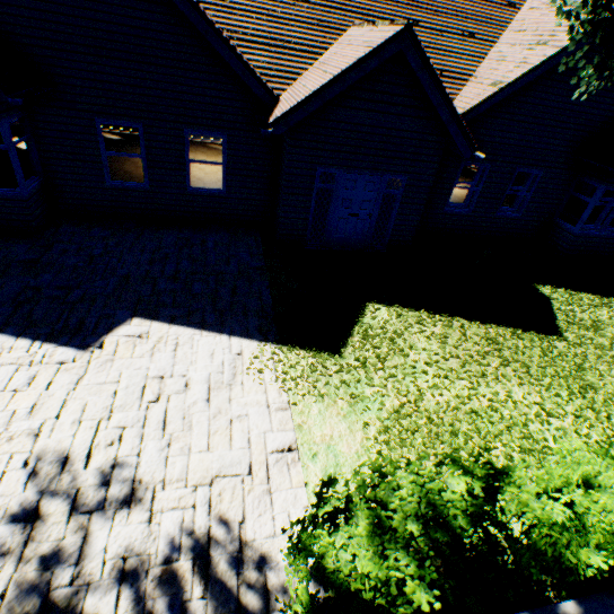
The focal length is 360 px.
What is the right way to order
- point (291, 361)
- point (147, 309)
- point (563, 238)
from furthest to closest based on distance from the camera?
point (563, 238) > point (147, 309) > point (291, 361)

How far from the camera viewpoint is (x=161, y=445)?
5.00 meters

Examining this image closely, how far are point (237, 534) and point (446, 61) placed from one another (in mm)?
12757

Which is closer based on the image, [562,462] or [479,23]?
[562,462]

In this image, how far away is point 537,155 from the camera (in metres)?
11.2

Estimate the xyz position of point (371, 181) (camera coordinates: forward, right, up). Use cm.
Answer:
(960, 174, 337)

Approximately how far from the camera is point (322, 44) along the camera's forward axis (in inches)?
378

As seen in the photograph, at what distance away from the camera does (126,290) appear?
761cm

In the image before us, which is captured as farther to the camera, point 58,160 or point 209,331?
point 58,160

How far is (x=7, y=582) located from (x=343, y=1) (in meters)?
13.8

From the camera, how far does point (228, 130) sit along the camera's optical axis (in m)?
9.25

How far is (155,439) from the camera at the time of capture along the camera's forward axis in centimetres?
505

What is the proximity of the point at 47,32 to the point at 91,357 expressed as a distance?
699 centimetres

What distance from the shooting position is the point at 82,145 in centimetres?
888

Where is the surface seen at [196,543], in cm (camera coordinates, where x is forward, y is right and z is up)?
(412, -124, -266)

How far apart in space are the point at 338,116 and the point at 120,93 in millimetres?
5100

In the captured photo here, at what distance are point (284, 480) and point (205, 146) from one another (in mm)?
16907

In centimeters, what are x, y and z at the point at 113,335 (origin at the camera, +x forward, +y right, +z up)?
(652, -346, -51)

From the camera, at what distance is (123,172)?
13.1m

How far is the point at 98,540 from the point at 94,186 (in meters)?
8.56

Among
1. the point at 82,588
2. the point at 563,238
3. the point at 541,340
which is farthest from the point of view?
the point at 563,238

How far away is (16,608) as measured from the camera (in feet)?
11.5

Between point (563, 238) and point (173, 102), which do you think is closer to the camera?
point (173, 102)
